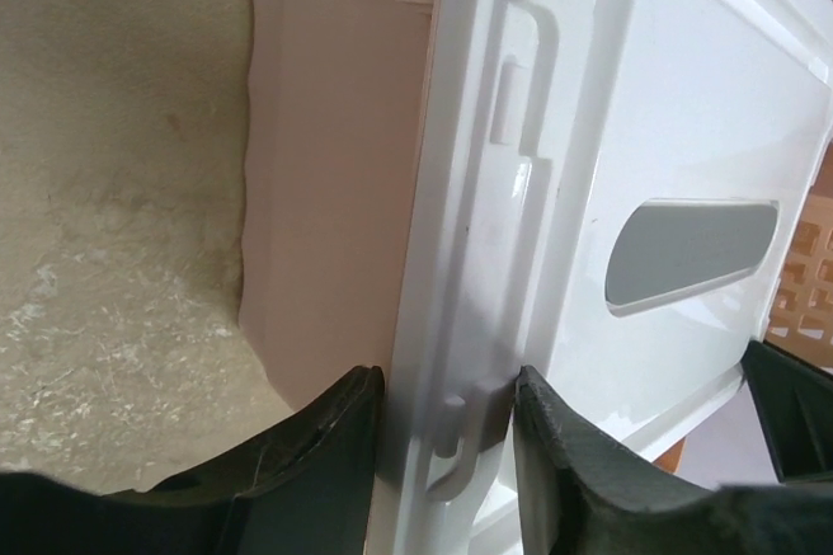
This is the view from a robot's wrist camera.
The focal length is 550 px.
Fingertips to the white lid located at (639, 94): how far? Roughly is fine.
Around 9 cm, I'd say.
